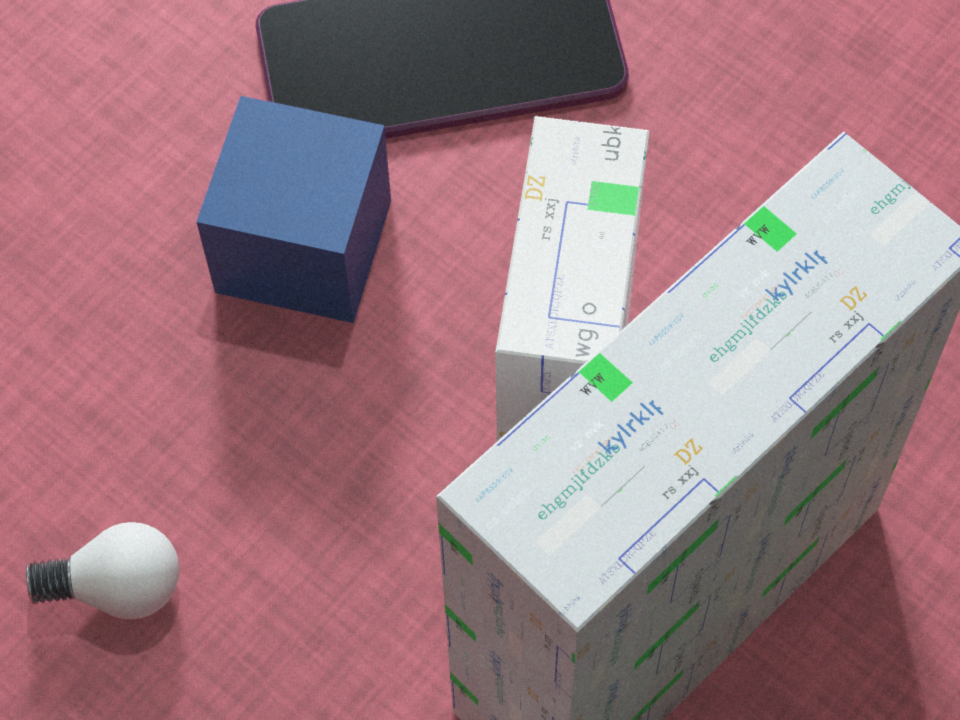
<question>does the phone at pixel (439, 59) exceed 500 millimetres in distance from the camera
(yes/no)</question>
<answer>Yes.</answer>
<question>Find the distance between the spot at (111, 360) and the camera. I need it in millimeters.</question>
<answer>897 millimetres.</answer>
<question>How much more distant from the viewpoint is the bulb at pixel (112, 573) than the box at pixel (700, 455)? I need it in millimeters.</question>
<answer>179 millimetres.</answer>
<question>Tell me the distance from the camera to the block at pixel (296, 208). I need it in millimeters.</question>
<answer>858 millimetres.</answer>
<question>the depth at the spot at (773, 613)? I need it in millimeters.</question>
<answer>846 millimetres.</answer>
<question>Can you tell how far the spot at (783, 222) is from the camera? I need it in millimeters.</question>
<answer>674 millimetres.</answer>
<question>Compute the depth of the spot at (763, 194) in camera coordinates. I need it in millimeters.</question>
<answer>928 millimetres.</answer>
